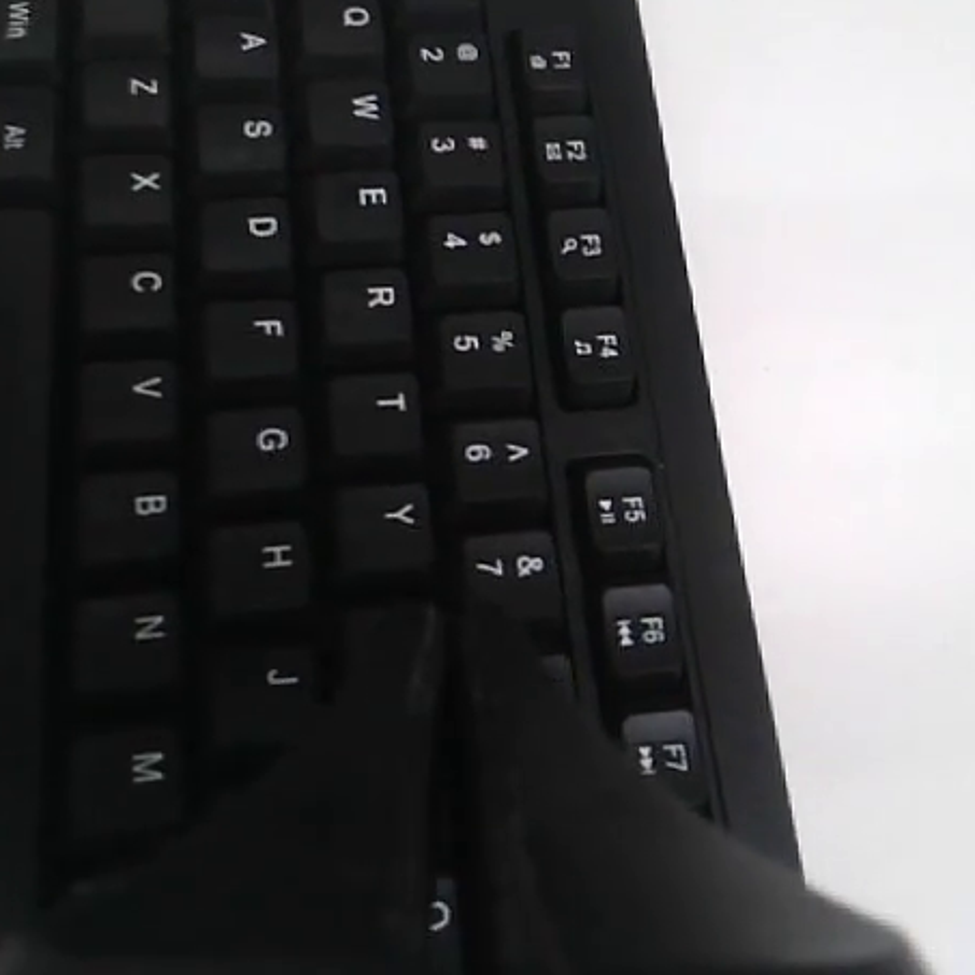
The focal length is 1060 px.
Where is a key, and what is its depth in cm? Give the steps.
Location: (128, 640)
Edge pixels: (72, 644), (181, 644)
Span in pixels = 181 - 72 = 109 px
True span ≈ 1.5 cm
Distance from the camera = focal length * true span / span in pixels = 1060 * 1.5 / 109 = 14.6 cm
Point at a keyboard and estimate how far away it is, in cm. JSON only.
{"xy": [261, 319], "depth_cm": 17.3}
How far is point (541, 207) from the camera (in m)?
0.186
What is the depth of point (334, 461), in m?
0.166
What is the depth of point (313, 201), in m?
0.181
